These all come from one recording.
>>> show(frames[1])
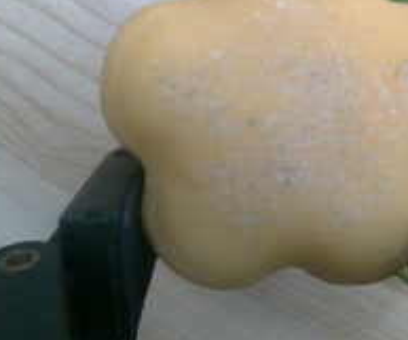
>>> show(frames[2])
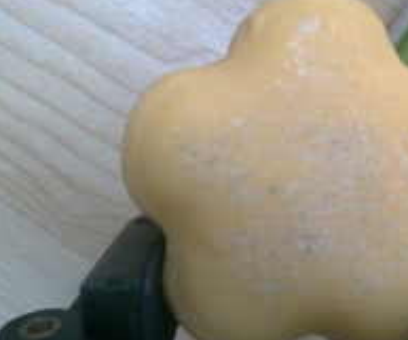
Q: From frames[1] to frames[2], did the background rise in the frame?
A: No
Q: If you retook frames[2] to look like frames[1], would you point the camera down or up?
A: Down
